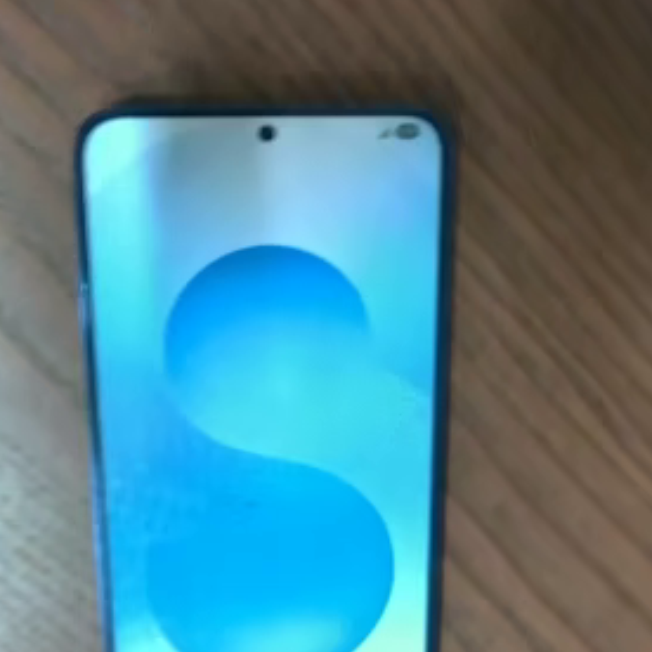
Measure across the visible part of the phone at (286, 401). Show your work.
True size ≈ 7.6 cm
Opposite edges: (90, 401), (445, 401)
Apparent size = 445 - 90 = 355 px
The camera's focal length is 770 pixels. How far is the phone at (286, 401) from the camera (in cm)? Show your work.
Depth = focal length * true size / apparent size = 770 * 7.6 / 355 = 16.5 cm
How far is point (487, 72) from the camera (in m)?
0.17
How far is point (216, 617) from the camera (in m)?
0.17
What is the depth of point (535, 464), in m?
0.18
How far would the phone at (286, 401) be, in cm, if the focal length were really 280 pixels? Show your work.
Depth = focal length * true size / apparent size = 280 * 7.6 / 355 = 6.0 cm
